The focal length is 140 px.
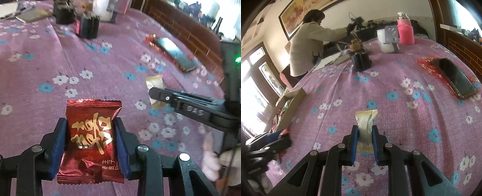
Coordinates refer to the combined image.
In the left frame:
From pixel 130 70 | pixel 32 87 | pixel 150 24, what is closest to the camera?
pixel 32 87

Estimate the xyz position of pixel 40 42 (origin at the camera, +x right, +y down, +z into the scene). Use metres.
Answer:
(-0.181, -0.129, 0.273)

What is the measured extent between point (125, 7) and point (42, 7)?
32.7cm

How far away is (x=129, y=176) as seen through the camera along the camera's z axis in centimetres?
7.3

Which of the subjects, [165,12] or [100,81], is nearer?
[100,81]

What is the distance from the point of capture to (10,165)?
0.058 meters

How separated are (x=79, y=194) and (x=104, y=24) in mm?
449

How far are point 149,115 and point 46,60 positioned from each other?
0.719ft

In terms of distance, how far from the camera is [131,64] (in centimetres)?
32.1

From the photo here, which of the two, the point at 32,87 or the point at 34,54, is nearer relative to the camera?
the point at 32,87

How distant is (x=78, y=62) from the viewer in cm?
27.0

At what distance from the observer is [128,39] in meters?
0.398

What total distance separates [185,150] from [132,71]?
0.644 feet

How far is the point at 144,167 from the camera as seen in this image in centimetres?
7.2

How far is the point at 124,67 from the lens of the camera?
1.007ft

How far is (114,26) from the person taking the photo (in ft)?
1.400

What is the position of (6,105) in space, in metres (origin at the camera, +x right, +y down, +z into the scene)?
(-0.164, 0.016, 0.161)

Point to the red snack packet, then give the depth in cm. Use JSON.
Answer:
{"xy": [92, 141], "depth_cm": 10.5}
